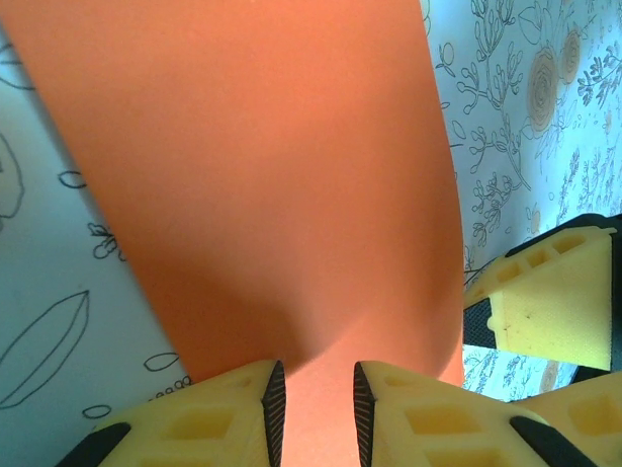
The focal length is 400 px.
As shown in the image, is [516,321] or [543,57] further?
[543,57]

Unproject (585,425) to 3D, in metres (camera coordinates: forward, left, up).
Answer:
(0.094, -0.066, -0.046)

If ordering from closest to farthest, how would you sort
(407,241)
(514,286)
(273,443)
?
(273,443), (407,241), (514,286)

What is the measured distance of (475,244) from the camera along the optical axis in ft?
0.531

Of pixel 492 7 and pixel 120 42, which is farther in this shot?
pixel 492 7

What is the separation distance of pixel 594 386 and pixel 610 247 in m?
0.063

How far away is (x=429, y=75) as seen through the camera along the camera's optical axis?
0.117 meters

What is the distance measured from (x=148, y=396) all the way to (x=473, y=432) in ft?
0.192

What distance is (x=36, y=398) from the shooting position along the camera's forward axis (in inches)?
2.45

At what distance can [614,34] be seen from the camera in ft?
0.831

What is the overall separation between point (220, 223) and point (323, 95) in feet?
0.124

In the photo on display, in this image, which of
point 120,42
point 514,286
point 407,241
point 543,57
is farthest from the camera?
point 543,57

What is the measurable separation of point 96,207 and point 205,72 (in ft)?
0.098

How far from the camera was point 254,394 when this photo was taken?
0.073m

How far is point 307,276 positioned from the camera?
0.312 ft

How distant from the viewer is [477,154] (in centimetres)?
15.1

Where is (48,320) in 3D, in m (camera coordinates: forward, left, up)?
(0.062, 0.042, -0.014)

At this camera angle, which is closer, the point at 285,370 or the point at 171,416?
the point at 171,416

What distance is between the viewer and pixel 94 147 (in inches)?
2.41

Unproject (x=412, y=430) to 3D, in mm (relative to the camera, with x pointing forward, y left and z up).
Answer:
(60, -16, -30)

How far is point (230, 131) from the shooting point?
0.075 meters
